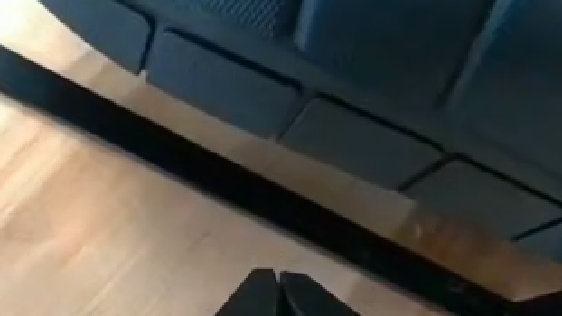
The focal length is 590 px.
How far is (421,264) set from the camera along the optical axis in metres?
0.140

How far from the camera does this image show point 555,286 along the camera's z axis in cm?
15.1

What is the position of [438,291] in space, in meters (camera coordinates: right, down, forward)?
(0.036, 0.031, 0.138)

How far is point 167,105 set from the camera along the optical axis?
0.143 meters

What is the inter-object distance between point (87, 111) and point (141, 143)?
0.015m

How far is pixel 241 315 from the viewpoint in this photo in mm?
83

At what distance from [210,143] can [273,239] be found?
28mm

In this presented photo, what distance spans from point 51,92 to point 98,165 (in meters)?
0.020

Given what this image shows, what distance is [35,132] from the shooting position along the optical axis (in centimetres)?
13.1

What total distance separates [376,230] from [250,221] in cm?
3.2

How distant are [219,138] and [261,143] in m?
0.010

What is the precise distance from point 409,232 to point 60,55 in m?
0.096

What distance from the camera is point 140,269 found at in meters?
0.125

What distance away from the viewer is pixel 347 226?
140 mm

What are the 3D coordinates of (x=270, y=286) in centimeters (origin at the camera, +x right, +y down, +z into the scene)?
(-0.2, 2.1, 9.6)

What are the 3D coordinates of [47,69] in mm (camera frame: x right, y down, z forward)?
(-55, -21, 136)

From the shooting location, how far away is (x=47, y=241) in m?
0.122

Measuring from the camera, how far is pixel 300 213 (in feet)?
0.453
